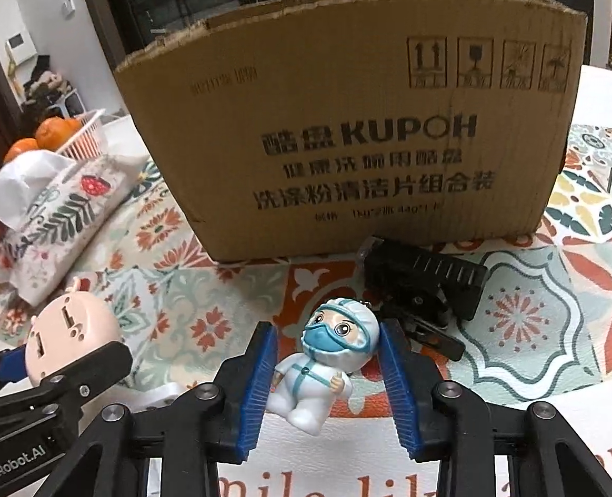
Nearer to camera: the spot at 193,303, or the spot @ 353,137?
That's the spot @ 353,137.
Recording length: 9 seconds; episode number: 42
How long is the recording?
9 seconds
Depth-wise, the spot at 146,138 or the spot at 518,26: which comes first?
The spot at 518,26 is the nearer one.
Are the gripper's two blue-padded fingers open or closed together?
Open, spread apart
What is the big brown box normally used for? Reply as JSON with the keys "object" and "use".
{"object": "cardboard box", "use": "packing and shipping goods"}
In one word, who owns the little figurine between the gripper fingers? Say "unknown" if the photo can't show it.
Unknown
